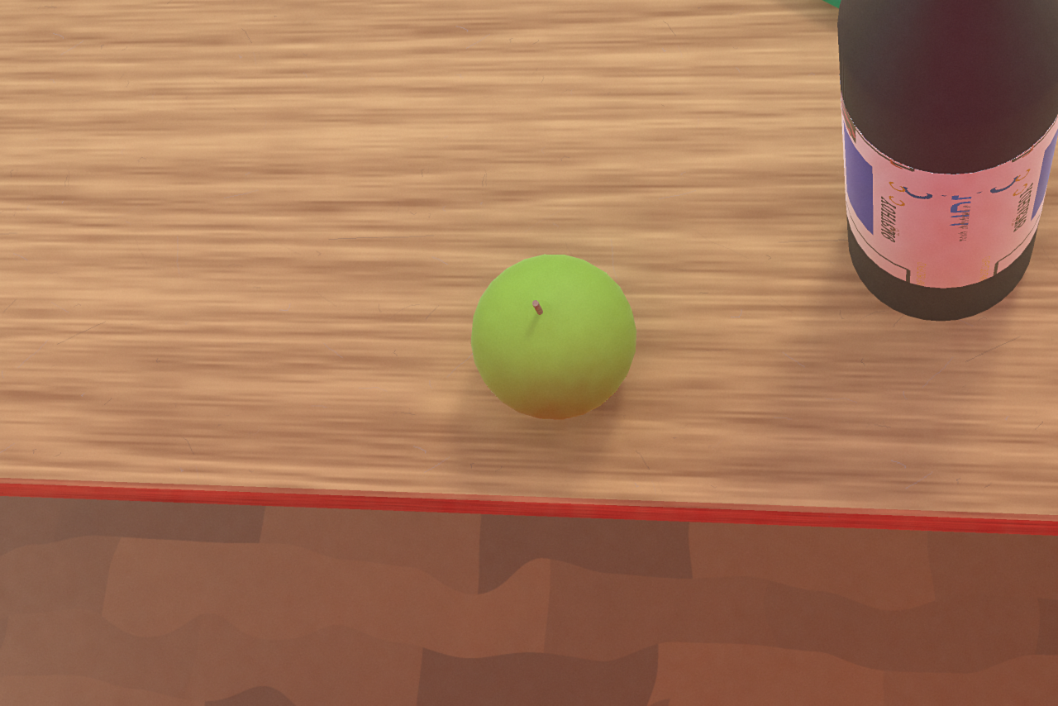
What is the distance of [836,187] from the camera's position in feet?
2.52

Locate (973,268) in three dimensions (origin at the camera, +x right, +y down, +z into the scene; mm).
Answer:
(169, -32, 685)

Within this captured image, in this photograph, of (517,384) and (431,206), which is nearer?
(517,384)

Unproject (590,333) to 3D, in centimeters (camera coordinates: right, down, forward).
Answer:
(2.4, -0.8, 70.6)

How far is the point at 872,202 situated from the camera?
0.66 metres

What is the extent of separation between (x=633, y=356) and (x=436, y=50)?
0.19 metres

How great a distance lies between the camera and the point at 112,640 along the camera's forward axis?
62.39 inches

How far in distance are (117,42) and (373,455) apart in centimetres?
24.8

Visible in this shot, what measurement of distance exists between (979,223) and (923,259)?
3.8 cm

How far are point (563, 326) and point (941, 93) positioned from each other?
0.20 metres

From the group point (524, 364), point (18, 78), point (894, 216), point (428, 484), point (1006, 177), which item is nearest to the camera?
point (1006, 177)

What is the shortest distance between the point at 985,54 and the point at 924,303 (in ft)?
0.63

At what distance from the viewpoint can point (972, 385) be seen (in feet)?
2.39

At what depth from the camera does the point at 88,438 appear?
0.80 m

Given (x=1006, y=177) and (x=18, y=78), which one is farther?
(x=18, y=78)

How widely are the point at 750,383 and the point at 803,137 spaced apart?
0.11m

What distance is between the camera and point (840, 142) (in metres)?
0.77

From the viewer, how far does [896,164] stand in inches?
23.93

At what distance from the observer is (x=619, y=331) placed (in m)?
0.71

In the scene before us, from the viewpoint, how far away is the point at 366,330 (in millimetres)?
786

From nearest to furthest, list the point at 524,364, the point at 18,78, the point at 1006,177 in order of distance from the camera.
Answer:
the point at 1006,177 < the point at 524,364 < the point at 18,78

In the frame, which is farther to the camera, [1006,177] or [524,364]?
[524,364]

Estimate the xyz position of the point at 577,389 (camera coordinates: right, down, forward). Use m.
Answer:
(0.019, 0.015, 0.711)
